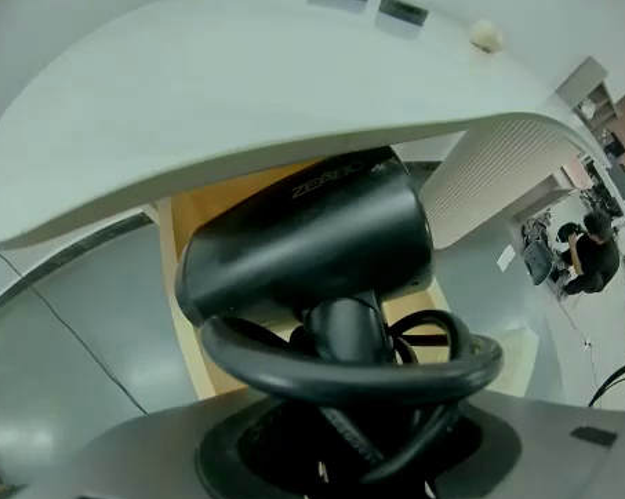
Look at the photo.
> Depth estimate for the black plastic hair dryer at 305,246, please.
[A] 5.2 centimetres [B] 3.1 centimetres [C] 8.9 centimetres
[C]
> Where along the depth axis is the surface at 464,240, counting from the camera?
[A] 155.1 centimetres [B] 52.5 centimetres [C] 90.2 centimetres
[C]
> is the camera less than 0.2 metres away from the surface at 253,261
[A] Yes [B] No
[A]
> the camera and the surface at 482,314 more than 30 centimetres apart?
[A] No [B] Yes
[B]
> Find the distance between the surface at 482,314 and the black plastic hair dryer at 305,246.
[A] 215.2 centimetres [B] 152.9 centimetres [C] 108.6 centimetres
[C]
